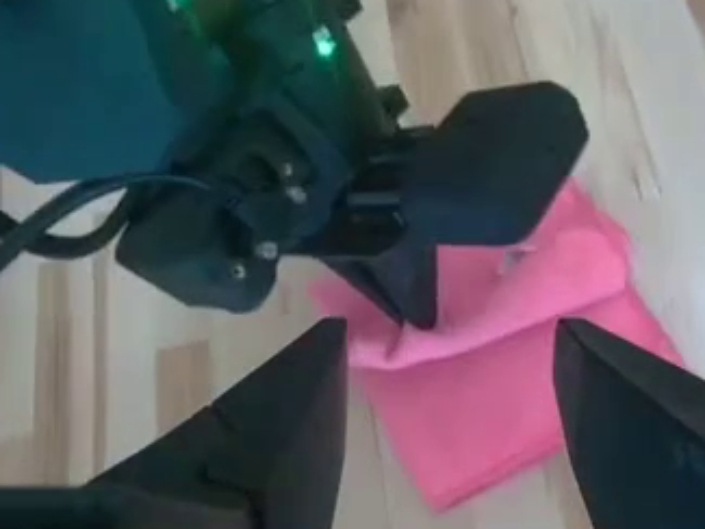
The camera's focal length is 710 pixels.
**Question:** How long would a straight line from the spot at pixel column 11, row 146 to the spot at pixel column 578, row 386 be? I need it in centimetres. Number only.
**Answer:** 15.0

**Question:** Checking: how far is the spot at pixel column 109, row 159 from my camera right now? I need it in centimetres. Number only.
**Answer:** 17.5

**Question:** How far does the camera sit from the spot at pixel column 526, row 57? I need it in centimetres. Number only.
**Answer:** 41.3

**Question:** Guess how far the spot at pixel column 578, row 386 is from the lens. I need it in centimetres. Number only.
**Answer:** 9.5

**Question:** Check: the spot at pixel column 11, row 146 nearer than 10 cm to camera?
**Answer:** no

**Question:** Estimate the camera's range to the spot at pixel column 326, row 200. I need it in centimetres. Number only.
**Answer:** 24.4

